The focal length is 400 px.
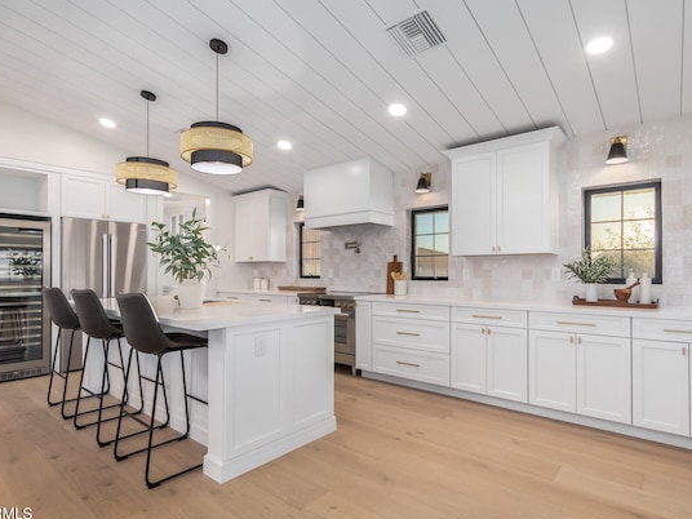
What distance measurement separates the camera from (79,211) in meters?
4.79

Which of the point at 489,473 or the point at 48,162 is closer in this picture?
the point at 489,473

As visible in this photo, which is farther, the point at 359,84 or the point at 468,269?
the point at 468,269

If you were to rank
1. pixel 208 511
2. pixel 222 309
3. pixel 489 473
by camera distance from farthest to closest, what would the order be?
pixel 222 309 → pixel 489 473 → pixel 208 511

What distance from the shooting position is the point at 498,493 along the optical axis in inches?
81.7

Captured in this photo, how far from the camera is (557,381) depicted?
3.01 meters

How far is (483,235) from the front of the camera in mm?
3723

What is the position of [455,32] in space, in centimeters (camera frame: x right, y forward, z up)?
(68, 248, 140)

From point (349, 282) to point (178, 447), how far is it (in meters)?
2.98

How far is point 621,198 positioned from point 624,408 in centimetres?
173

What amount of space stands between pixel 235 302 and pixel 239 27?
2.11 metres

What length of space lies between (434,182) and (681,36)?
7.90 ft

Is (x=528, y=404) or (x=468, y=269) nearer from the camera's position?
(x=528, y=404)

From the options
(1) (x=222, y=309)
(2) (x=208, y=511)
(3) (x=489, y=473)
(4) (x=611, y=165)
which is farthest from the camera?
(4) (x=611, y=165)

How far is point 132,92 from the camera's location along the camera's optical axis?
379cm

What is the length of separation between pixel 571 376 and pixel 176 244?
2.99m

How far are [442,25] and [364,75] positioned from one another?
2.43 feet

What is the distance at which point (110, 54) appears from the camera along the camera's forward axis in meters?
3.25

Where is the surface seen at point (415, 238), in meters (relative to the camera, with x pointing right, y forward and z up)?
(0.82, 4.70, 0.25)

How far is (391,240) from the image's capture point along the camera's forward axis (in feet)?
15.8

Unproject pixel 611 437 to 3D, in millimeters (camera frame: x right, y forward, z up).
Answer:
(1868, 2775, -1249)

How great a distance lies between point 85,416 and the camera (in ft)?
10.5

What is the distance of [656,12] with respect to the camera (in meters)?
2.14
